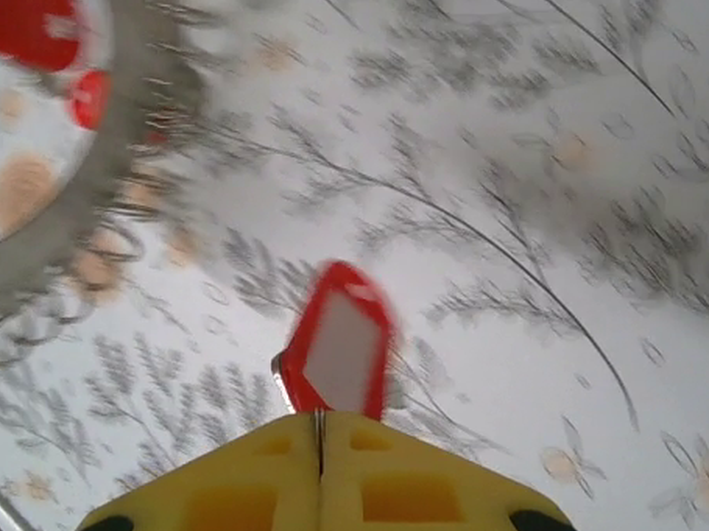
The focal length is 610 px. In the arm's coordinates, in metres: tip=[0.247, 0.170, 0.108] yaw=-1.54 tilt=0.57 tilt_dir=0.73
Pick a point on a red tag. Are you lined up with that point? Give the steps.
Red tag: pixel (91, 94)
Going straight down, the gripper lands at: (438, 323)
Offset right in the picture: about -0.128 m
Offset up in the picture: about 0.080 m
Picture right, in the arm's axes = (cos(yaw), sin(yaw)) = (cos(-1.54), sin(-1.54)) = (0.031, -1.000)
Picture up, in the arm's axes = (-sin(yaw), cos(yaw)) = (1.000, 0.031)
Move = offset right * picture right + offset up * picture up = -0.128 * (0.031, -1.000) + 0.080 * (1.000, 0.031) = (0.076, 0.130) m
Goal = tip + move = (0.247, 0.170) + (0.076, 0.130) = (0.323, 0.300) m
Distance to move = sqrt(0.076^2 + 0.130^2) = 0.151 m
Lined up (within 0.02 m)? 0.151 >= 0.02, so no
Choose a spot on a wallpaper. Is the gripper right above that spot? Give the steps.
Wallpaper: pixel (505, 75)
Going straight down, the gripper lands at: (438, 323)
Offset right in the picture: about 0.021 m
Offset up in the picture: about 0.072 m
Picture right, in the arm's axes = (cos(yaw), sin(yaw)) = (cos(-1.54), sin(-1.54)) = (0.031, -1.000)
Picture up, in the arm's axes = (-sin(yaw), cos(yaw)) = (1.000, 0.031)
Move = offset right * picture right + offset up * picture up = 0.021 * (0.031, -1.000) + 0.072 * (1.000, 0.031) = (0.073, -0.019) m
Goal = tip + move = (0.247, 0.170) + (0.073, -0.019) = (0.320, 0.151) m
Distance to move = sqrt(0.073^2 + (-0.019)^2) = 0.075 m
Lined up (within 0.02 m)? 0.075 >= 0.02, so no
